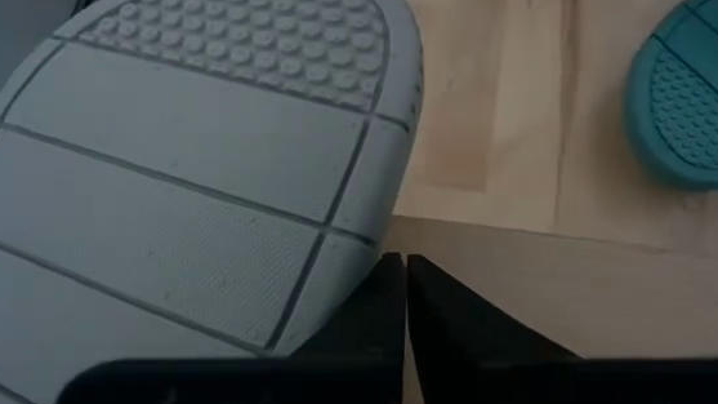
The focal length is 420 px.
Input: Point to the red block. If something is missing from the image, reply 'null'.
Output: null
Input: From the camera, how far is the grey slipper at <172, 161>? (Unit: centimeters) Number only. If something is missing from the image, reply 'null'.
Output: 9.2
